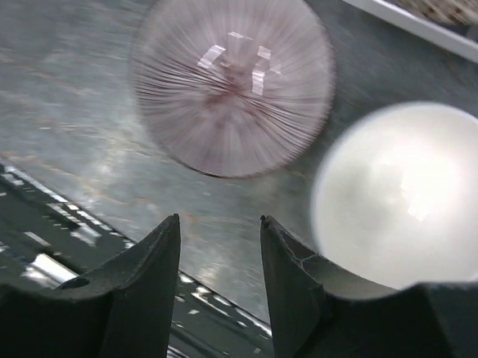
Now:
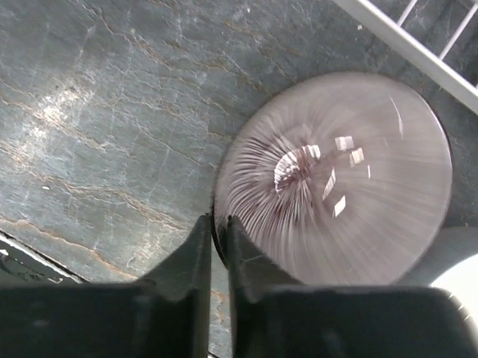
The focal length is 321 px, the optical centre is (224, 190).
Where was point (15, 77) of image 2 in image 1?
[20, 47]
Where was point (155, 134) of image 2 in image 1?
[119, 78]
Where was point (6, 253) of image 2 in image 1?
[19, 183]
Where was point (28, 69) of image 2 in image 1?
[28, 40]
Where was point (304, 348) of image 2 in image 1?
on the gripper
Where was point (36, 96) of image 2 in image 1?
[35, 60]
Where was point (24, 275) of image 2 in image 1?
[32, 202]
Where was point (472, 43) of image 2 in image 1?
out of view
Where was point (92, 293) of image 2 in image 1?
on the gripper
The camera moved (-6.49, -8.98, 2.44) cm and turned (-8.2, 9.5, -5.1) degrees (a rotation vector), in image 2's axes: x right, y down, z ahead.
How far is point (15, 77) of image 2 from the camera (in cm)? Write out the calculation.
Match in image 1: (20, 47)
Lens distortion: small
With the camera's turn undone = (20, 47) rotated by (8.2, -9.5, 5.1) degrees = (-69, -63)
Parallax in y = -63 − 77 = -140 px
Pixels from centre = -63 − 190 = -253 px
Depth = (focal length × move down − pixels from centre × move ahead) / parallax = (321 × (-8.98) − (-253) × 2.44) / (-140) = (-2882.58 − (-617.32)) / (-140) = -2265.26 / (-140) = 16.2 cm
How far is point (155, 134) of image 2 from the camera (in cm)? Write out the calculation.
Match in image 1: (119, 78)
Lens distortion: small
With the camera's turn undone = (119, 78) rotated by (8.2, -9.5, 5.1) degrees = (61, 0)
Parallax in y = 0 − 134 = -134 px
Pixels from centre = 0 − 190 = -190 px
Depth = (focal length × move down − pixels from centre × move ahead) / parallax = (321 × (-8.98) − (-190) × 2.44) / (-134) = (-2882.58 − (-463.6)) / (-134) = -2418.98 / (-134) = 18.1 cm
